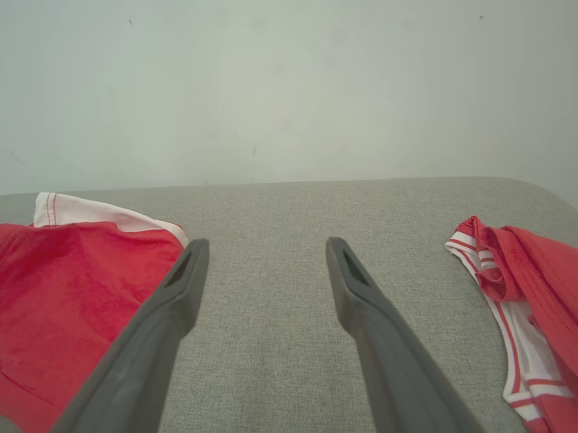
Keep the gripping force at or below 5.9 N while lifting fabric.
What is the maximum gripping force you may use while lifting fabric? You may use a gripping force of at most 5.9 N.
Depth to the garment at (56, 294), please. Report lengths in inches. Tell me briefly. Roughly 8.4 in from the viewpoint.
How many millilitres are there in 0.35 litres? There are 350 millilitres in 0.35 litres.
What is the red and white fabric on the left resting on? The red and white fabric on the left is lying on the grey surface.
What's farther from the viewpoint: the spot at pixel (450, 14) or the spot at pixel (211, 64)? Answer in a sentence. I think the spot at pixel (211, 64).
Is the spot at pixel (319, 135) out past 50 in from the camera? no
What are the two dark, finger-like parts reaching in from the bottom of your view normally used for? Gripping and holding objects
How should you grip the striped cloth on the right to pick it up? Pinch a raised fold and lift gently
